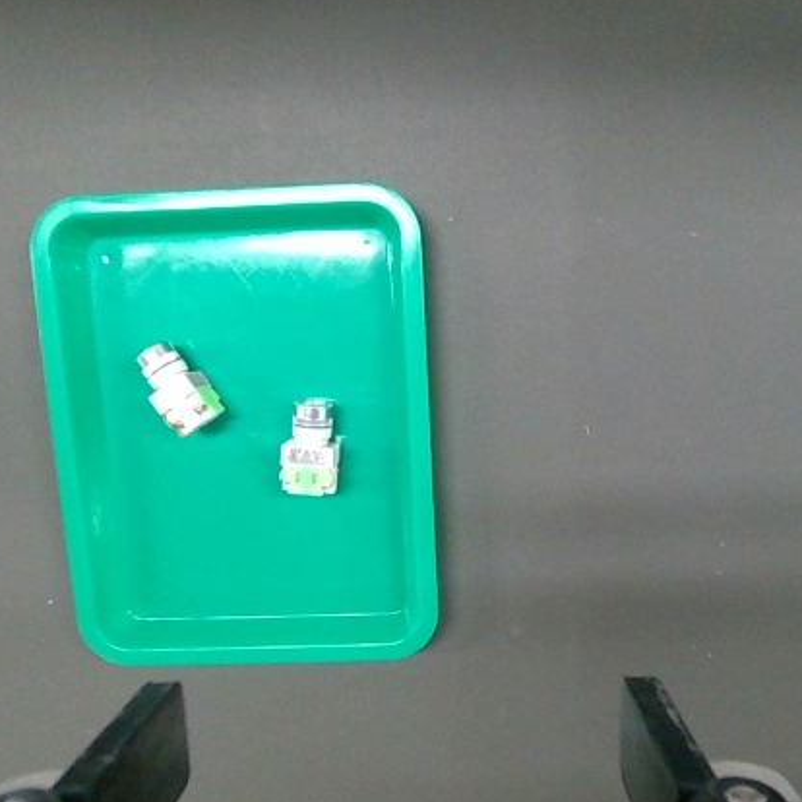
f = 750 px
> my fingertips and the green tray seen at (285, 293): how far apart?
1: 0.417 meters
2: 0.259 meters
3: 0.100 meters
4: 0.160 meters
1: 0.417 meters
